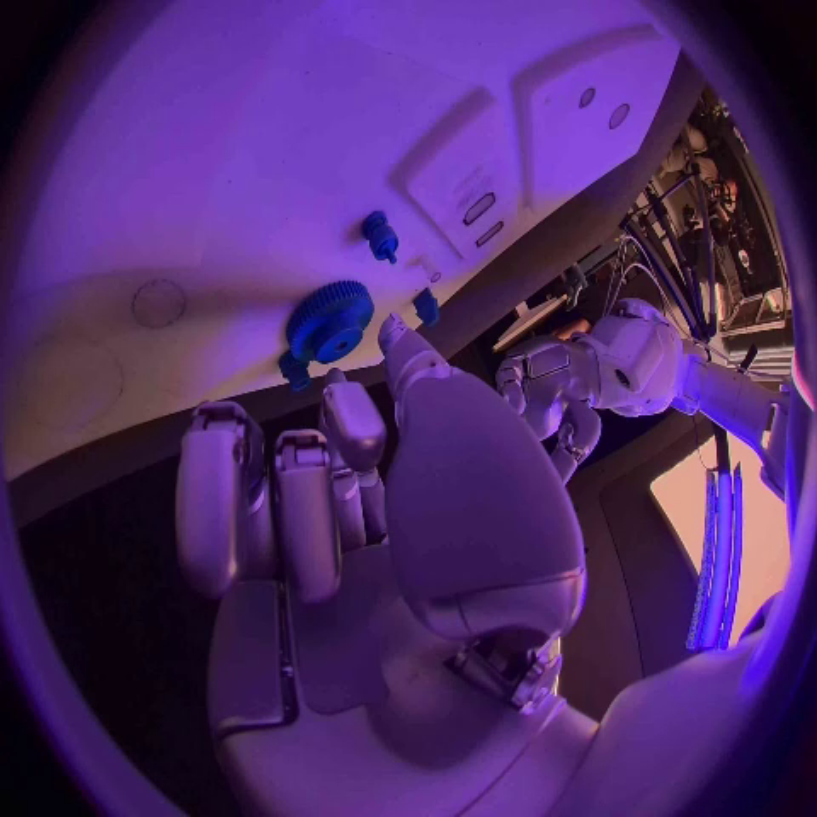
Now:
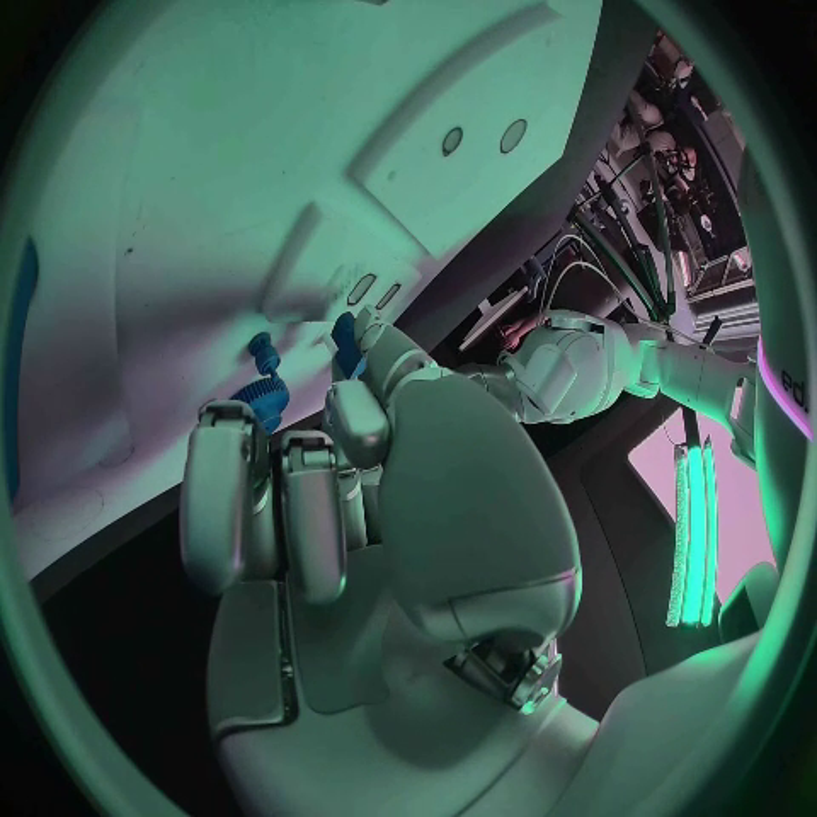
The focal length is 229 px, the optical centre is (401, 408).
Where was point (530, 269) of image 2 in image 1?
[571, 277]
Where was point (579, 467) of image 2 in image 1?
[599, 489]
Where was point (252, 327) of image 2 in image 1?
[377, 197]
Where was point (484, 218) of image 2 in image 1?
[573, 191]
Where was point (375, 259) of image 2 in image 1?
[502, 181]
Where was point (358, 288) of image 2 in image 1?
[478, 207]
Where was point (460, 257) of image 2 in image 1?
[540, 228]
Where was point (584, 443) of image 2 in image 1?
[606, 466]
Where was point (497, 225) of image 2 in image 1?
[575, 206]
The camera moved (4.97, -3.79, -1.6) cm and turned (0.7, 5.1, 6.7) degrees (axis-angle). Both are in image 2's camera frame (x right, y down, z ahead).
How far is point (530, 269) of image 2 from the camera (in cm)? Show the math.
In image 1: (571, 277)
Lens distortion: too large to triangulate
Depth ≈ 115.9 cm
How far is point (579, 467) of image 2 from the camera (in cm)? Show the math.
In image 1: (599, 489)
Lens distortion: too large to triangulate
Depth ≈ 202.6 cm
